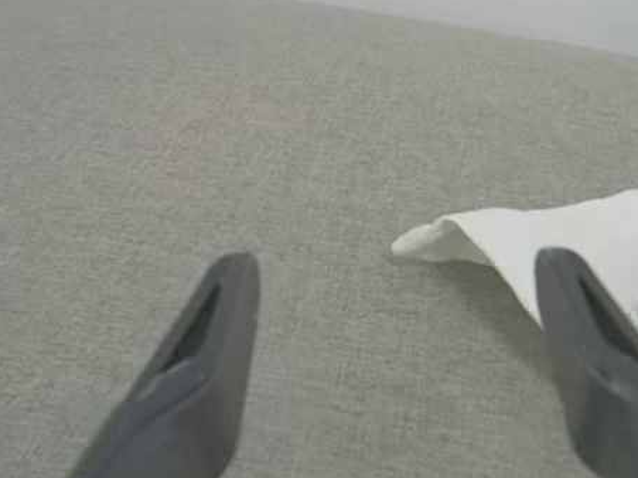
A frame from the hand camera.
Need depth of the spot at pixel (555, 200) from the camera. 27.3 cm.
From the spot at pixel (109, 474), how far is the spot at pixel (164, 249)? 18.6 cm.
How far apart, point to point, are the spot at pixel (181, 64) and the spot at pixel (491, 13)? 29.6 cm.
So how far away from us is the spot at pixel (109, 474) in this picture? 7.4 cm.
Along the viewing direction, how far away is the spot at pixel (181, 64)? 35.9 cm.
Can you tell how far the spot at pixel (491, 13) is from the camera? 54.4 cm.
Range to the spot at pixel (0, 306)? 23.9 cm.
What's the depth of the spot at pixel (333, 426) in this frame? 20.8 cm.
